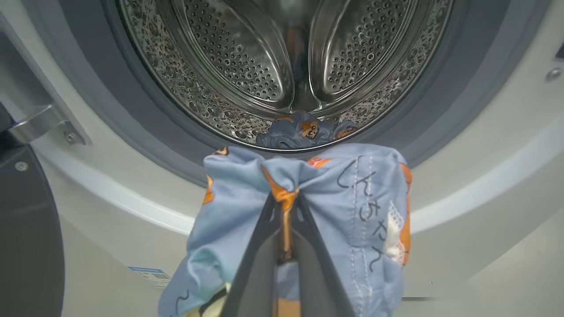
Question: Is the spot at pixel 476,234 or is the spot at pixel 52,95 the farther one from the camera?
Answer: It's the spot at pixel 476,234.

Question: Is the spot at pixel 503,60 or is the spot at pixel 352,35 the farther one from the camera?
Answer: It's the spot at pixel 352,35.

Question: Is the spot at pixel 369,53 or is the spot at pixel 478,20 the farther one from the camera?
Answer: It's the spot at pixel 369,53.

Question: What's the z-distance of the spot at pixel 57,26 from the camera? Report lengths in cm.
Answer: Depth: 14.0 cm.

